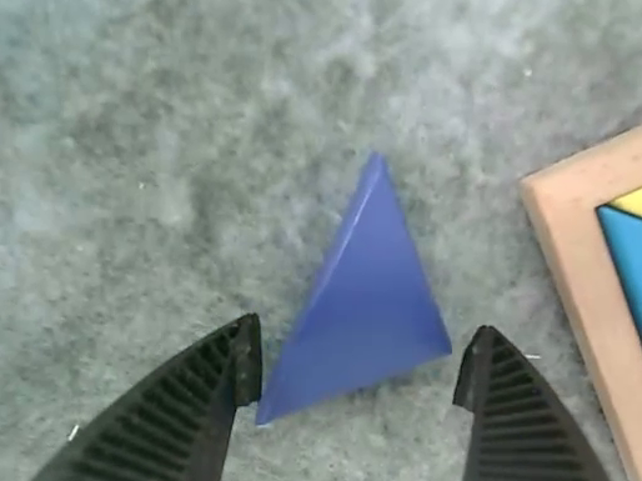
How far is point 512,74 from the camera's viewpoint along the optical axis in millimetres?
122

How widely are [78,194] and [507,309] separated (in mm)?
104

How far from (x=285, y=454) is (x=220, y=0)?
0.358 feet

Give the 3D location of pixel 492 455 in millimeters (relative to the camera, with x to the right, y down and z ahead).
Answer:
(27, 34, 90)

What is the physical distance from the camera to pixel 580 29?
11.9 cm

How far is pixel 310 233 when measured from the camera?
0.130 m

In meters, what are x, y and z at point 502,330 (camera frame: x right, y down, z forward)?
(0.043, 0.022, 0.136)

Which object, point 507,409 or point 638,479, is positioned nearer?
point 507,409

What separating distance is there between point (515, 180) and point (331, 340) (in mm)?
55

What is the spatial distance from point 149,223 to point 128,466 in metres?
0.060

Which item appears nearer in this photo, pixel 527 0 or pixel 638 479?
pixel 527 0

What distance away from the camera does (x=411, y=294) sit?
12.6 centimetres

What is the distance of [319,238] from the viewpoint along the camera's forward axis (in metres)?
0.130

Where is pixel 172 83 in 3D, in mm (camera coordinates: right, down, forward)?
(-32, -34, 122)

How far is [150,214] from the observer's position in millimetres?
129

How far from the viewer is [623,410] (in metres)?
0.132

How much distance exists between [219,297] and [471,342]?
59 millimetres

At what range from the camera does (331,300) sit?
0.126 m

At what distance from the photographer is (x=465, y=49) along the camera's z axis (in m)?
0.120

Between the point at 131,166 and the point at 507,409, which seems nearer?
the point at 507,409

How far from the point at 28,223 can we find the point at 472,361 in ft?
0.341
